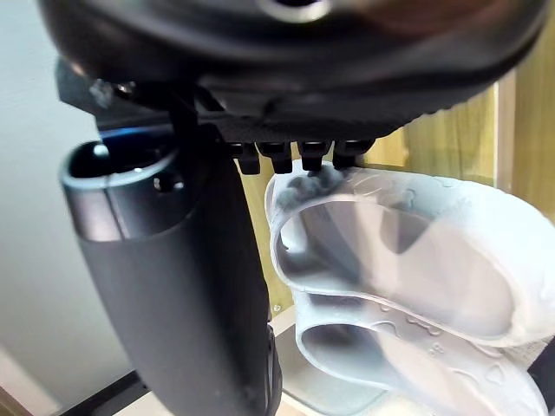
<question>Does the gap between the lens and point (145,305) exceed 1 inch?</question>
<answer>Yep.</answer>
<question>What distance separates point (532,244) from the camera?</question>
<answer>Approx. 3.5 inches.</answer>
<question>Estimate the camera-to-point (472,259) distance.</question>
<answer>Approx. 3.7 inches.</answer>
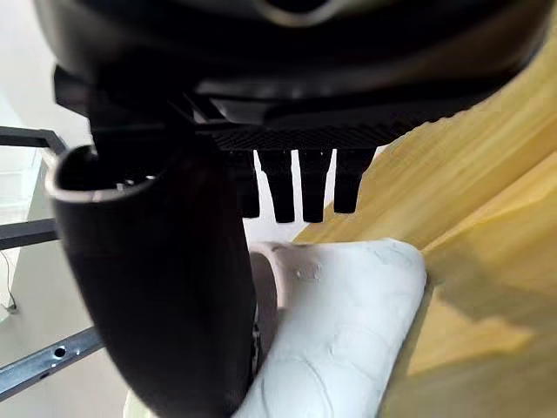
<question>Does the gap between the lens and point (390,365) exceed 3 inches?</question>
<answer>Yep.</answer>
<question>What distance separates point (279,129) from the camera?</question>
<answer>Approx. 2.5 inches.</answer>
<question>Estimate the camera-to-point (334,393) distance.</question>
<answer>Approx. 3.3 inches.</answer>
